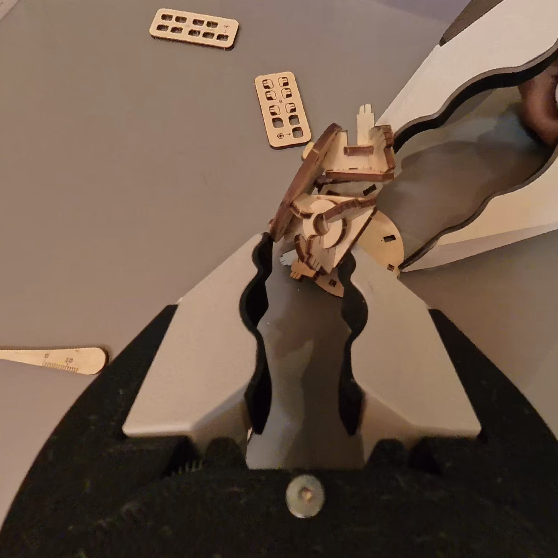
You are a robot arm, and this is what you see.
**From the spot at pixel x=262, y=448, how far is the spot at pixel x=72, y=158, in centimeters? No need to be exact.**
approx 18 cm

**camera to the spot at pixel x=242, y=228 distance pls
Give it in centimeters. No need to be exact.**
Estimated at 17 cm.

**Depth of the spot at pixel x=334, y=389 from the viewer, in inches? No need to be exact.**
Somewhere near 6 in.

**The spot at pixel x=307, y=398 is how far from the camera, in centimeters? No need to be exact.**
It's about 15 cm away.

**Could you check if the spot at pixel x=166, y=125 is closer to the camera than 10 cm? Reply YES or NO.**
NO

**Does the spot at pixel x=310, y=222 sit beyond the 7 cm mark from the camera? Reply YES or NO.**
YES

